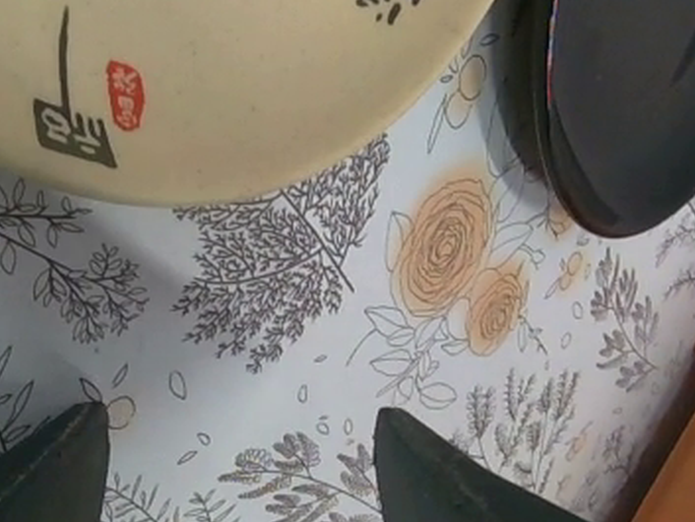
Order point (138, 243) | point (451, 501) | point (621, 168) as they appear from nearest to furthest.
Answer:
point (451, 501), point (138, 243), point (621, 168)

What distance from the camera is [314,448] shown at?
0.655ft

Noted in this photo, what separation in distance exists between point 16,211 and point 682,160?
21.0 centimetres

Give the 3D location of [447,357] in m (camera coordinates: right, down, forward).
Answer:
(0.029, 0.029, 0.232)

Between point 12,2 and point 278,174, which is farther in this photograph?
point 278,174

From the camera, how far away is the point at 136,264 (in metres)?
0.141

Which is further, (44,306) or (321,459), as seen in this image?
(321,459)

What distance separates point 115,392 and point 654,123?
0.591 ft

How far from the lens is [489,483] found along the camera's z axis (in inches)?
4.14

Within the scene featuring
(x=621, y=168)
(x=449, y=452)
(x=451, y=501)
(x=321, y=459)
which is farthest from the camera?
(x=621, y=168)

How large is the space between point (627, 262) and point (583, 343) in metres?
0.033

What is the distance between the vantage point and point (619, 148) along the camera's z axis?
23.0 centimetres

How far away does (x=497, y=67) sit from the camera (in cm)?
20.1

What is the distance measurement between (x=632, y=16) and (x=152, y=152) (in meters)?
0.157

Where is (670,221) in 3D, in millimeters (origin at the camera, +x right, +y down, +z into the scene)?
(122, -14, 315)

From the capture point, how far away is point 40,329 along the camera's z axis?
130mm

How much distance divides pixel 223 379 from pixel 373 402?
58 mm

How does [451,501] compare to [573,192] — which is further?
[573,192]

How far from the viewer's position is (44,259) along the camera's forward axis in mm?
126

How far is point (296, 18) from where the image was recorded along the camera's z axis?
14.4 centimetres

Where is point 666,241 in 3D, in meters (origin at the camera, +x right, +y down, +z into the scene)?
(0.122, -0.007, 0.318)

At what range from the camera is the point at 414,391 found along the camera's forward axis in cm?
22.5
